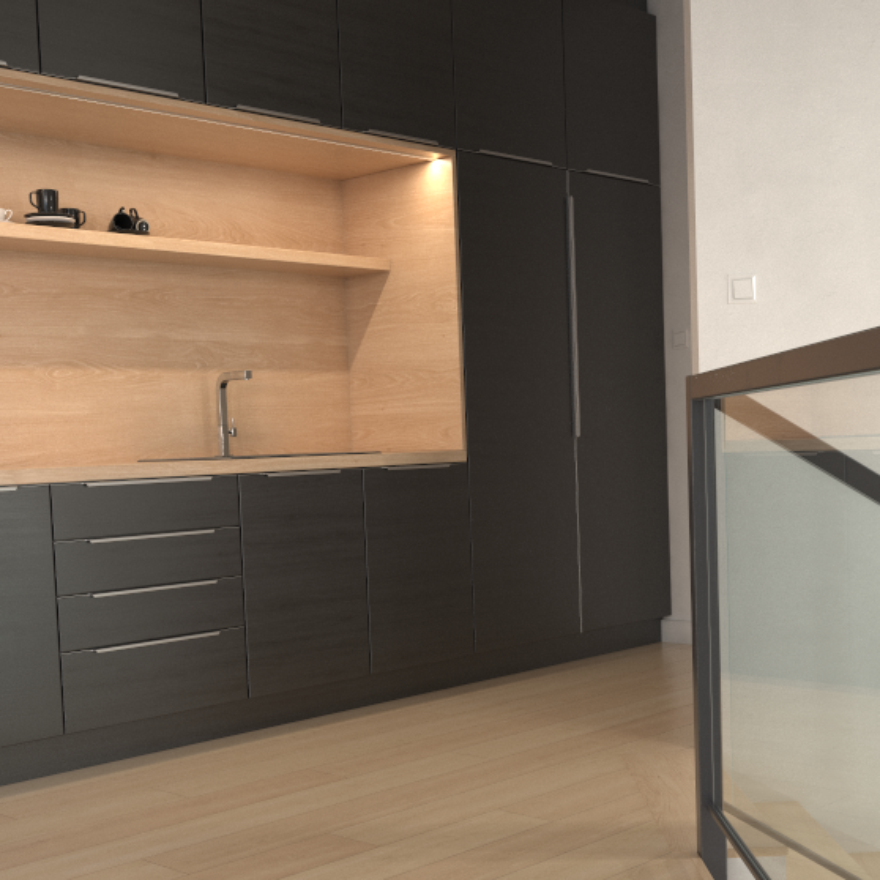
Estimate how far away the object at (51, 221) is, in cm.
423.9
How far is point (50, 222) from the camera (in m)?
4.23
